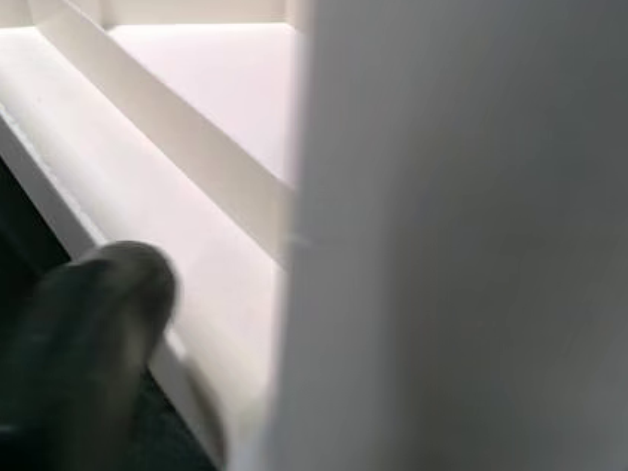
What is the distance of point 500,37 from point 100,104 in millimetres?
172

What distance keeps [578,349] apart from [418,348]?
17 millimetres

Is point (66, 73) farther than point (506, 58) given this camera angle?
Yes

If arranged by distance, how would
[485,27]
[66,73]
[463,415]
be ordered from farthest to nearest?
1. [66,73]
2. [463,415]
3. [485,27]

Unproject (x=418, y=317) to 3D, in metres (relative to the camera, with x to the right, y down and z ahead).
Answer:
(0.011, 0.008, 0.063)

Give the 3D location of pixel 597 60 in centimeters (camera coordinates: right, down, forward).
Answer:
(3.6, -2.3, 7.9)

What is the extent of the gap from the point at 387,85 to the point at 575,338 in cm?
3.4

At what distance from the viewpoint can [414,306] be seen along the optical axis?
0.205 ft

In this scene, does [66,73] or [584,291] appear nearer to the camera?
[584,291]

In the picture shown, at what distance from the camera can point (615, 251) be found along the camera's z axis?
0.198 ft

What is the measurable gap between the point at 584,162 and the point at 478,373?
24 mm

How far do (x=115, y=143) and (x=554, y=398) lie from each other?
145 millimetres

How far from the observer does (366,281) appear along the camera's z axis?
6.5 cm

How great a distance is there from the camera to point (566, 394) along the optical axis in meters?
0.069

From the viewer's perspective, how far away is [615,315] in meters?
0.064

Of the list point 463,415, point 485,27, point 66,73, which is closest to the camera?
point 485,27

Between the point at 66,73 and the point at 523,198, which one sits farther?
the point at 66,73

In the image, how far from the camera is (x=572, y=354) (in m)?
0.066

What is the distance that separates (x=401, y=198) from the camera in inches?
2.55

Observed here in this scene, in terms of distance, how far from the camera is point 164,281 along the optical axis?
8.8 cm

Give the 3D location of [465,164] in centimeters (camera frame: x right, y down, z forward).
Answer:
(1.4, -0.7, 5.9)

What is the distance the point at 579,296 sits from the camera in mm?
62
